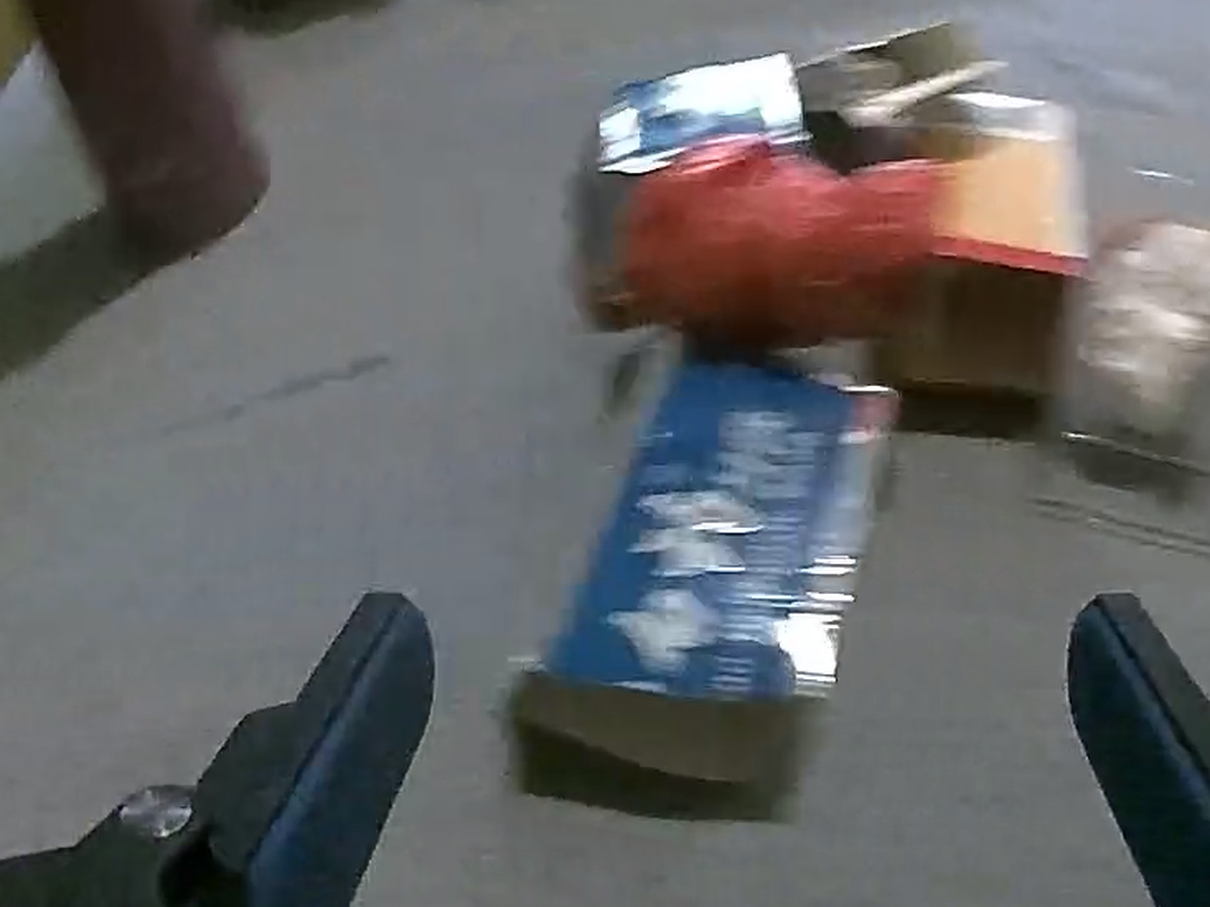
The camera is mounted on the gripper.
- how wide would u say the blue toothpaste box seen at (694, 642) is
- 49 mm
